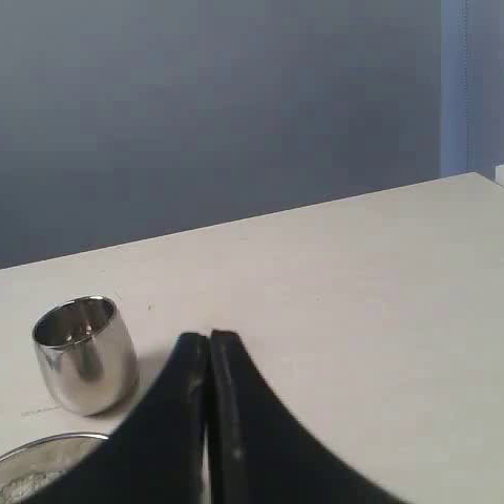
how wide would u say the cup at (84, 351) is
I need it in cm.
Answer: Roughly 7.0 cm
